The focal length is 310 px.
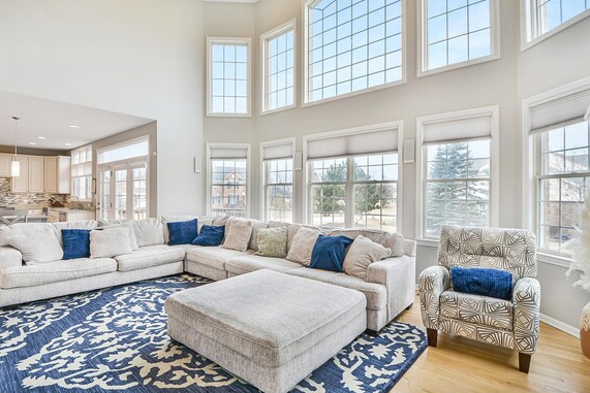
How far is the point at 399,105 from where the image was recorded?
434 cm

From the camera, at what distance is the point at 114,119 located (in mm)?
5355

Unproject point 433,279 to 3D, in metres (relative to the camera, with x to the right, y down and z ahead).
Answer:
(1.15, 0.69, 2.60)

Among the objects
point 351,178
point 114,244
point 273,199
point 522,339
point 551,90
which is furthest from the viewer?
point 273,199

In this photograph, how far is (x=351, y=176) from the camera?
15.9ft

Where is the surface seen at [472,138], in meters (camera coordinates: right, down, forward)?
(2.13, -0.69, 3.79)

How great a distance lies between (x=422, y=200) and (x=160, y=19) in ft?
17.7

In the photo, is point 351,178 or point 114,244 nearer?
point 114,244

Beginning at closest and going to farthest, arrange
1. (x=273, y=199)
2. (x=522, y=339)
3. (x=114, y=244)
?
(x=522, y=339) → (x=114, y=244) → (x=273, y=199)

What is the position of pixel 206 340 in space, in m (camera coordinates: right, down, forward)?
(-0.64, 1.04, 2.18)

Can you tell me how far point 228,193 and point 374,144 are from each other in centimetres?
304

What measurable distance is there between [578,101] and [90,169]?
29.9ft

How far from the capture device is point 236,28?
20.1 feet

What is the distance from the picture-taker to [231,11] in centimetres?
613

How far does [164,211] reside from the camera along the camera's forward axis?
5568 mm

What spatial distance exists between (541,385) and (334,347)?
1.38 metres

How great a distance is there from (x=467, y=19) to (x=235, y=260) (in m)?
4.18

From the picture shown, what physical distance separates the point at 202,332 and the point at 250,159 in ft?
13.8

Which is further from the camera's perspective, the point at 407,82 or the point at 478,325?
the point at 407,82

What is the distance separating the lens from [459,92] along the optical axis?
12.7ft

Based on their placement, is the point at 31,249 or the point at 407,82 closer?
the point at 31,249

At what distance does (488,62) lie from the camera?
12.1 feet

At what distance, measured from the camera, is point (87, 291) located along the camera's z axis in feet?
12.1
